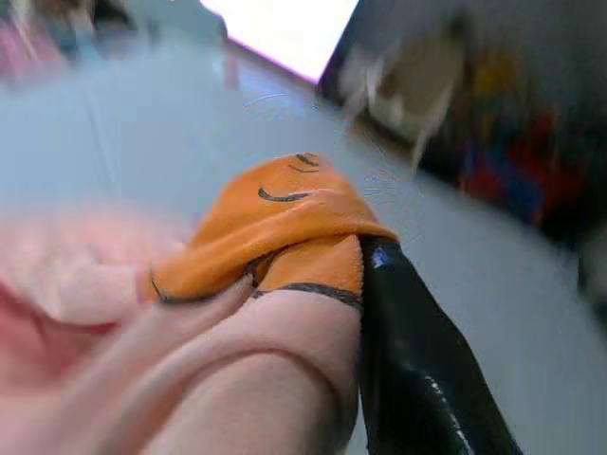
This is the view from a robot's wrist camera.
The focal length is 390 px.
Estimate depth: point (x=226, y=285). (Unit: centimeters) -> 8.8
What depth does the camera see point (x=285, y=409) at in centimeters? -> 6.4
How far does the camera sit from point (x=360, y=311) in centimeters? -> 6.6
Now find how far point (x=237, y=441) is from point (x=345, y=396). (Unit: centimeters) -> 2.1
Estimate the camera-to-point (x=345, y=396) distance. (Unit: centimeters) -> 6.9
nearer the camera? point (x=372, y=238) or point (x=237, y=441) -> point (x=237, y=441)
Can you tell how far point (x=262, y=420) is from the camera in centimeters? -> 6.2
